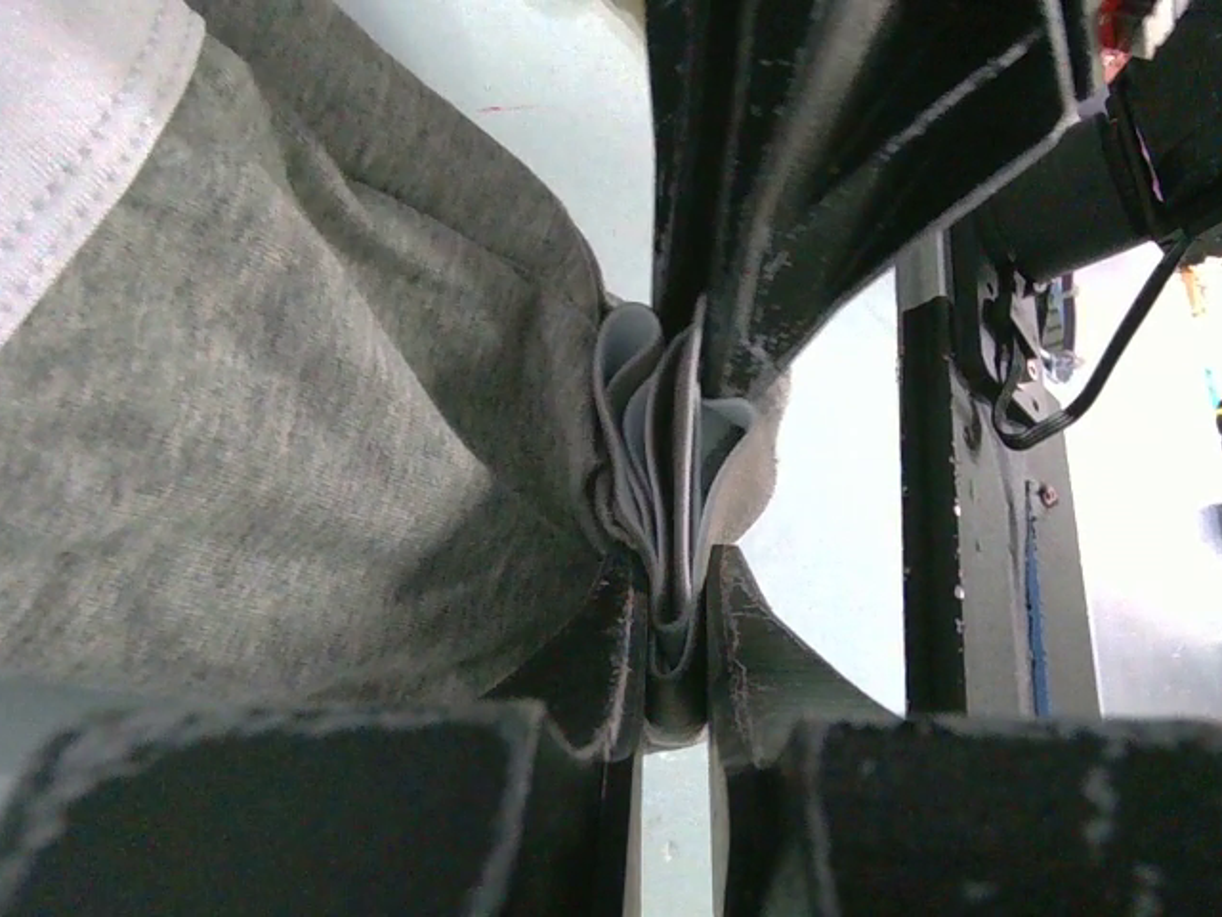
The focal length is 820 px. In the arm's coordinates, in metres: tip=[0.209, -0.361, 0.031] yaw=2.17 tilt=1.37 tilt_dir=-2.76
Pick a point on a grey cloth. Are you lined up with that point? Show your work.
Grey cloth: at (241, 501)
Spot straight below the gripper: (654, 573)
Gap right in the image ≈ -0.076 m
Gap up in the image ≈ -0.009 m, after correcting for the viewing angle (in raw pixels, the point is above the landing spot)
Image right, in the arm's axes = (cos(yaw), sin(yaw)) = (cos(2.17), sin(2.17)) = (-0.564, 0.826)
Image up, in the arm's axes = (-sin(yaw), cos(yaw)) = (-0.826, -0.564)
Move = gap right × image right + gap up × image up = -0.076 × (-0.564, 0.826) + (-0.009) × (-0.826, -0.564) = (0.050, -0.058) m
Goal = tip + move = (0.209, -0.361) + (0.050, -0.058) = (0.259, -0.419) m
Length of the move = √(0.050² + (-0.058)²) = 0.077 m
Lined up (within 0.02 m)? 0.077 ≥ 0.02, so no
